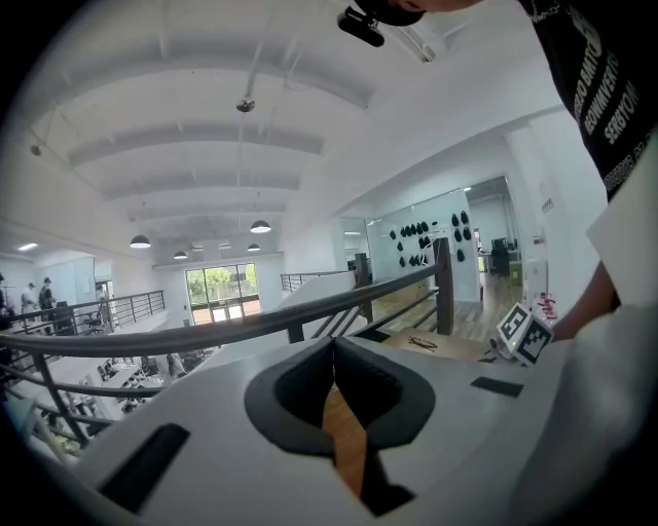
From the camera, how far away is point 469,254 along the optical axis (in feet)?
8.293

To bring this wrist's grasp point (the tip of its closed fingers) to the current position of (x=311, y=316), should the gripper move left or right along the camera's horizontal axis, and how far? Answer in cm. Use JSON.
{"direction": "left", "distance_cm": 8.6}

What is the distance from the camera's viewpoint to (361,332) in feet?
2.506

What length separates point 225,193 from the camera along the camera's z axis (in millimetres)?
3740

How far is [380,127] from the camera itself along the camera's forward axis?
5.796 ft

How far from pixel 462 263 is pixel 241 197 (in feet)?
19.646

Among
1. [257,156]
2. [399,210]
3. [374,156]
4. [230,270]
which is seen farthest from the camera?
[230,270]

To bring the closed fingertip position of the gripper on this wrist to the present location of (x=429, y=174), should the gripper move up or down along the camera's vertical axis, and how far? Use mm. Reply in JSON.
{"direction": "up", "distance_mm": 1350}

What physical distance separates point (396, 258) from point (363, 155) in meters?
2.828

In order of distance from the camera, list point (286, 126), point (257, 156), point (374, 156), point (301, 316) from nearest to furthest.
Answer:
point (301, 316) < point (374, 156) < point (286, 126) < point (257, 156)

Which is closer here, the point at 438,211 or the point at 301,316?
the point at 301,316

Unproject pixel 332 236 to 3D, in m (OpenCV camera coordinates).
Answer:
(0.058, -0.590, 3.614)

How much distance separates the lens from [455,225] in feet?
8.817

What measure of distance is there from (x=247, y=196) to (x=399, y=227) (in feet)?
14.719

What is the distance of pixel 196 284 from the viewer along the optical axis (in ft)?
17.377

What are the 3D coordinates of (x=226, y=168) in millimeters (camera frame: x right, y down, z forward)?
(-2447, -2204, 2954)

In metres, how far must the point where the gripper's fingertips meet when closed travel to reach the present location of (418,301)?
1.234

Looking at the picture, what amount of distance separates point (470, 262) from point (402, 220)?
6.305 feet

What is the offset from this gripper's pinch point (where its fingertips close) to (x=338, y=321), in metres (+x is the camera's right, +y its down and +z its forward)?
(0.126, 0.874, 2.222)

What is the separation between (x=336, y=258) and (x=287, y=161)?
8.615 ft

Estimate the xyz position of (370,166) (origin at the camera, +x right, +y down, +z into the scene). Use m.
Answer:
(0.614, -1.445, 2.106)

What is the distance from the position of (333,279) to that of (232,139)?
3131mm

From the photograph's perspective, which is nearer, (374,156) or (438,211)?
(374,156)

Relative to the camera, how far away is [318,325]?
2.187 m

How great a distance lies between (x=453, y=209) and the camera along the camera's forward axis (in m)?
2.657

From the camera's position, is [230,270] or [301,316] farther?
[230,270]

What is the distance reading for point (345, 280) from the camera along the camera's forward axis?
2.598m
